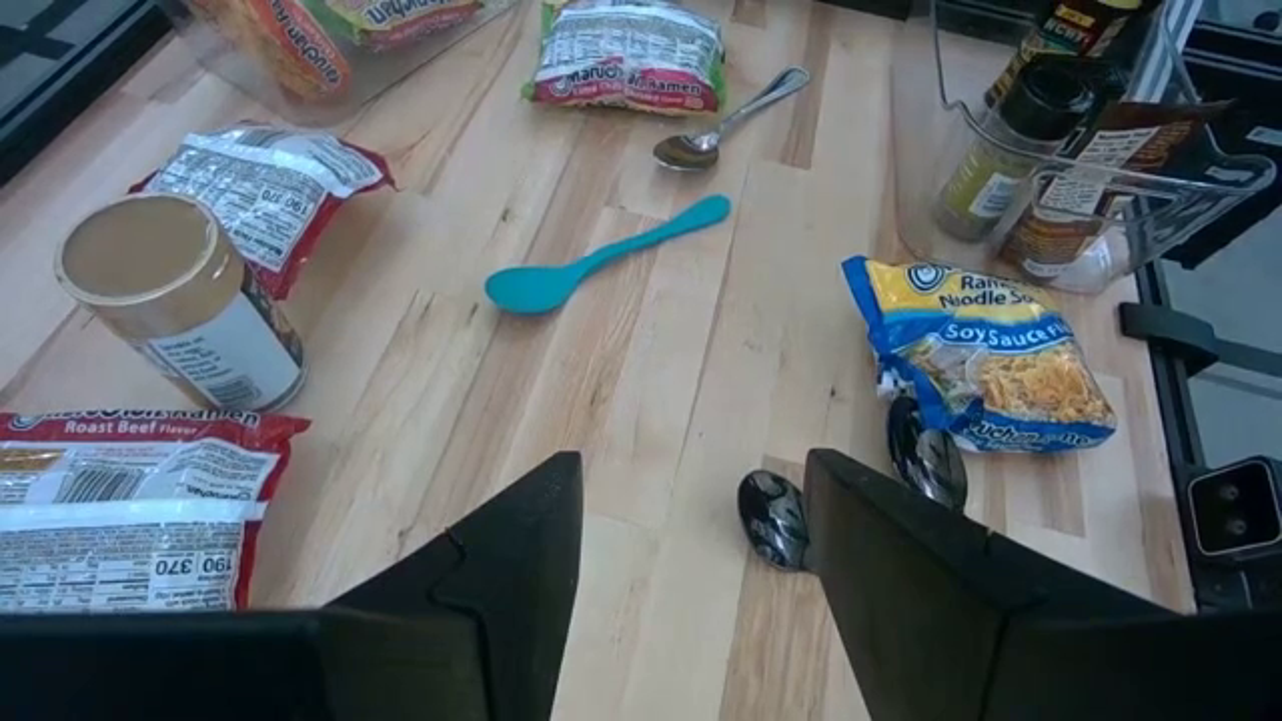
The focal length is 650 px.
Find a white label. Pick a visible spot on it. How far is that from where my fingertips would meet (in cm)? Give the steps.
Where the fingertips would meet: at (705, 481), depth ~ 11.0 cm
White label: at (229, 357), depth ~ 28.9 cm
Forward = object depth - fingertip depth = 28.9 - 11.0 = 17.9 cm
Right of the fingertips ~ -19.7 cm
Down from the fingertips ~ -2.4 cm
Straight-line distance = sqrt(forward**2 + right**2 + down**2) = sqrt(17.9**2 + (-19.7)**2 + (-2.4)**2) = 26.7 cm
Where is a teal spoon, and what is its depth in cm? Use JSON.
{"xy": [531, 289], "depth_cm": 38.4}
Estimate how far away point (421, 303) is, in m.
0.383
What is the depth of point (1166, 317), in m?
0.414
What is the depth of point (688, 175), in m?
0.454
